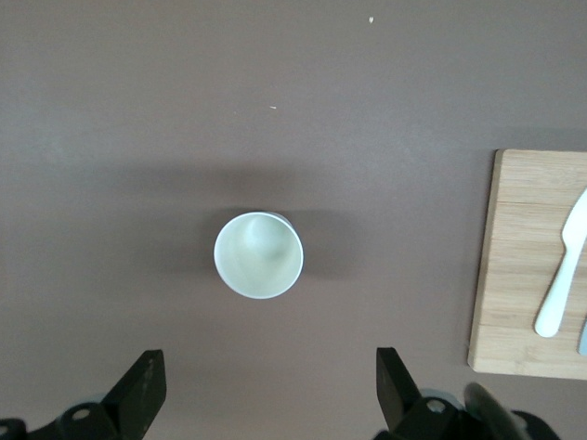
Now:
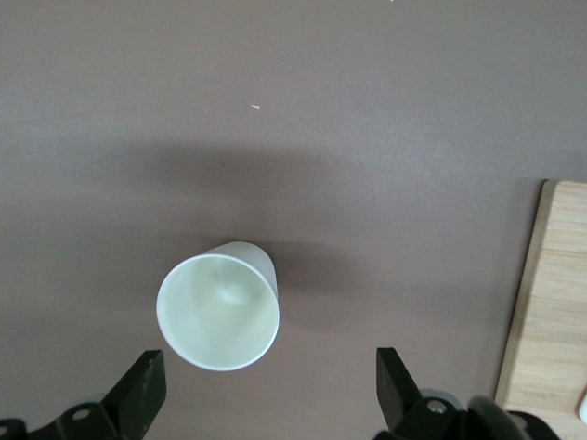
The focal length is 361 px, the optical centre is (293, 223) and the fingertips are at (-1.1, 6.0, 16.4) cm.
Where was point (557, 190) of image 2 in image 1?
[505, 156]
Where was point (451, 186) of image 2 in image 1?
[426, 159]
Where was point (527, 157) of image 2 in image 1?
[481, 133]
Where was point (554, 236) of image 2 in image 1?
[505, 191]
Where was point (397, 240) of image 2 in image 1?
[386, 204]
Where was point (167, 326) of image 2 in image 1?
[222, 272]
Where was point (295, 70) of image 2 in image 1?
[302, 78]
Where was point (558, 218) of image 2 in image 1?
[507, 177]
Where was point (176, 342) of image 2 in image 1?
[229, 282]
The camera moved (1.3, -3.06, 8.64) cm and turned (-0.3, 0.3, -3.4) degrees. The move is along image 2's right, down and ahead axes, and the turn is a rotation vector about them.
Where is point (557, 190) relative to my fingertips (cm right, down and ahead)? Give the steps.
In image 1: (505, 156)
Lens distortion: small
Corrected for the turn = (505, 156) rotated by (0.3, -0.3, 3.4) degrees = (506, 167)
Shift in x = 506 - 557 = -51 px
Pixels from centre = 506 - 293 = 213 px
Depth = (focal length * move right - pixels from centre * move ahead) / shift = (361 * 1.3 - 213 * 8.64) / (-51) = (469.3 - 1840.32) / (-51) = -1371.02 / (-51) = 26.9 cm
Right of the camera ~ 19.9 cm
Down from the camera ~ -2.5 cm
From the fingertips = (right, down, depth) - fingertips = (19.9, -2.5, 26.9) - (-1.1, 6.0, 16.4) = (21.0, -8.5, 10.5) cm
Between the fingers? no
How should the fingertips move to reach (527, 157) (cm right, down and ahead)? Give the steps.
In image 1: (481, 133)
Lens distortion: small
Corrected for the turn = (481, 133) rotated by (0.3, -0.3, 3.4) degrees = (484, 142)
Shift in x = 484 - 527 = -43 px
Pixels from centre = 484 - 293 = 191 px
Depth = (focal length * move right - pixels from centre * move ahead) / shift = (361 * 1.3 - 191 * 8.64) / (-43) = (469.3 - 1650.24) / (-43) = -1180.94 / (-43) = 27.5 cm
Right of the camera ~ 18.0 cm
Down from the camera ~ -5.1 cm
From the fingertips = (right, down, depth) - fingertips = (18.0, -5.1, 27.5) - (-1.1, 6.0, 16.4) = (19.1, -11.1, 11.1) cm
Between the fingers? no
